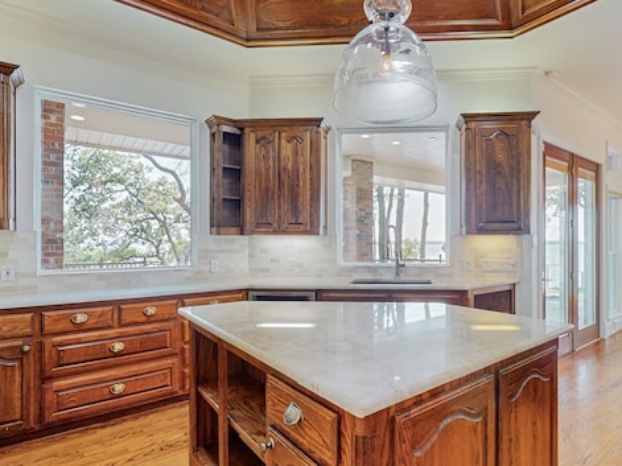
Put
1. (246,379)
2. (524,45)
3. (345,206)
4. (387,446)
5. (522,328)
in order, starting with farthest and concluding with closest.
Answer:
1. (345,206)
2. (524,45)
3. (246,379)
4. (522,328)
5. (387,446)

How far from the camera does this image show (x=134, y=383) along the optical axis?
10.0 ft

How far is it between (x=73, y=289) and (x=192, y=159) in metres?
1.52

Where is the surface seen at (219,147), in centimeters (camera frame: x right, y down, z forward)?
(-84, -80, 391)

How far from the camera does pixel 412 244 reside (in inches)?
158

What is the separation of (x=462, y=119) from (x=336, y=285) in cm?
193

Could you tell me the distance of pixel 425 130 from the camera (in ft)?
13.0

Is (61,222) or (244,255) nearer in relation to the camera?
(61,222)

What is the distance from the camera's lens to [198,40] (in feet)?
11.4

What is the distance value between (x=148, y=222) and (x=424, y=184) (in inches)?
103

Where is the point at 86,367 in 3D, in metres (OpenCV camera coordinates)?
(-1.52, 0.92, 2.89)

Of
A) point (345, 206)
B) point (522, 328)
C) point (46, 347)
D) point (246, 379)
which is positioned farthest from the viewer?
point (345, 206)

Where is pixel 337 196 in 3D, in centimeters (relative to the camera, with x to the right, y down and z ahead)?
(28, -37, 412)

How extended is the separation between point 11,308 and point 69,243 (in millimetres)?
833

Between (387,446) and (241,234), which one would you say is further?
(241,234)

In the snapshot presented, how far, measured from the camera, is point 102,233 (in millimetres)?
3541

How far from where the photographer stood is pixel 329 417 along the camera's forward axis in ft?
3.34

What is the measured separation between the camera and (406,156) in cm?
407

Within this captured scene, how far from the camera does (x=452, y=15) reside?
3080 millimetres

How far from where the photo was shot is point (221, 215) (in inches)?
153

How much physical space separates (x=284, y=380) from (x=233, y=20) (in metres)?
3.07

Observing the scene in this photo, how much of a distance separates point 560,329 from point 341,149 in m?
2.96
